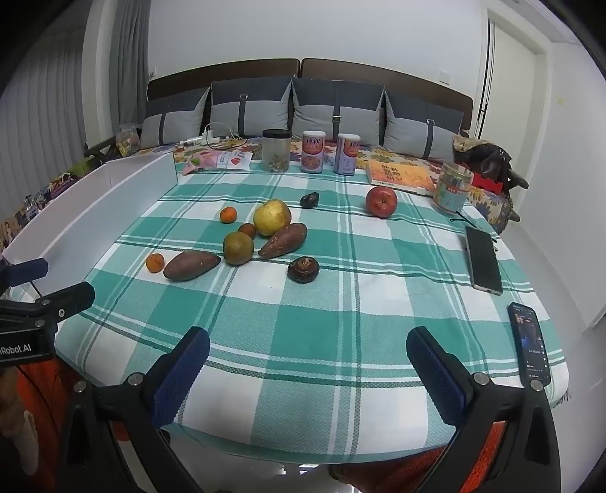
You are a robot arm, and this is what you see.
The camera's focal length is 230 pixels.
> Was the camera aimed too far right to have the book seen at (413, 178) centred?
no
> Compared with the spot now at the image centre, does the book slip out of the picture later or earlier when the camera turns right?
later
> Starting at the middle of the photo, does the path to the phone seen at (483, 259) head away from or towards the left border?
away from
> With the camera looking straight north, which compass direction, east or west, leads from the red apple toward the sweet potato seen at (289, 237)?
west
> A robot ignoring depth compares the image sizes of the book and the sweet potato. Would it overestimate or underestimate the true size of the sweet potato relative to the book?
overestimate
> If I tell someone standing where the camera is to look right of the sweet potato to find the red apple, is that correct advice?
yes
